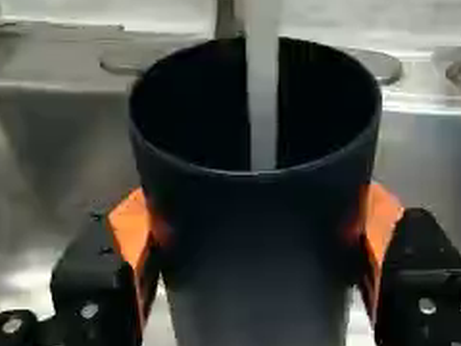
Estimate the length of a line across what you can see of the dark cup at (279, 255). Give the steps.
Physical size ≈ 5.6 cm
Endpoints: (160, 255), (358, 255)
Apparent size = 358 - 160 = 198 px
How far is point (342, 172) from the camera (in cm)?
10.7
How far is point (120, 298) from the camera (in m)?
0.125
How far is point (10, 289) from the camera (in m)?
0.433
